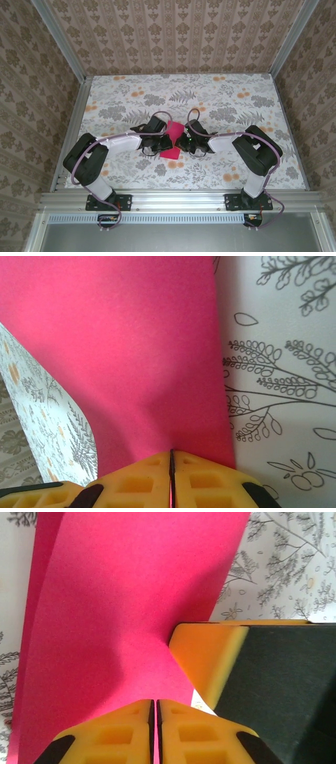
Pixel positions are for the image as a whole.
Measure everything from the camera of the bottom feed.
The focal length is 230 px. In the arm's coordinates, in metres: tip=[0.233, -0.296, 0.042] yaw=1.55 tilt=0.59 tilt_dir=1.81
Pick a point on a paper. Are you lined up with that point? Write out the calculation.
Paper: pixel (126, 590)
Going straight down, the gripper lands at: (128, 682)
Gap right in the picture ≈ 0.001 m
Gap up in the picture ≈ 0.046 m
Picture right, in the arm's axes = (cos(yaw), sin(yaw)) = (cos(1.55), sin(1.55)) = (0.021, 1.000)
Picture up, in the arm's axes = (-sin(yaw), cos(yaw)) = (-1.000, 0.021)
Move = gap right × picture right + gap up × picture up = 0.001 × (0.021, 1.000) + 0.046 × (-1.000, 0.021) = (-0.046, 0.002) m
Goal = tip + move = (0.233, -0.296) + (-0.046, 0.002) = (0.187, -0.294) m
Length of the move = √((-0.046)² + 0.002²) = 0.046 m
Lined up (within 0.02 m)? 0.046 ≥ 0.02, so no
